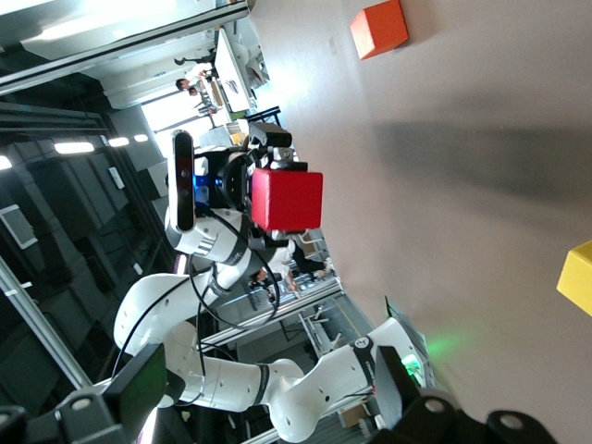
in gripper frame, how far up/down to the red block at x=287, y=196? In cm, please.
Up by 6.5 cm.
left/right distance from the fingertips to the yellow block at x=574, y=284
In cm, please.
Right by 22.8 cm.
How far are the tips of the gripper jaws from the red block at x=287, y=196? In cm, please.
Approximately 18.9 cm.
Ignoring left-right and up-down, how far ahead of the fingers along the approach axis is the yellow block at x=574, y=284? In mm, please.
Approximately 112 mm.
